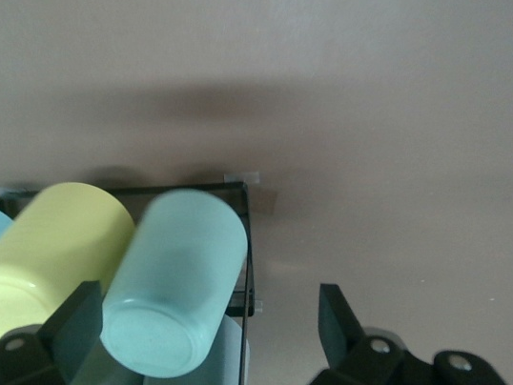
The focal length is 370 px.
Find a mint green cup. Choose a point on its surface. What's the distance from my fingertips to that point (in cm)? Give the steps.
Where the fingertips would meet: pixel (214, 292), depth ~ 16.4 cm
Mint green cup: pixel (178, 282), depth ~ 17.6 cm
Ahead = object depth - fingertip depth = 17.6 - 16.4 = 1.2 cm
Right of the fingertips ~ -1.8 cm
Down from the fingertips ~ 0.0 cm
Distance = sqrt(ahead**2 + right**2 + down**2) = sqrt(1.2**2 + (-1.8)**2 + 0.0**2) = 2.2 cm
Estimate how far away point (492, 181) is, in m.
0.312
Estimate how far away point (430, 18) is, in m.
0.279
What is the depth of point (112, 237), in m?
0.220
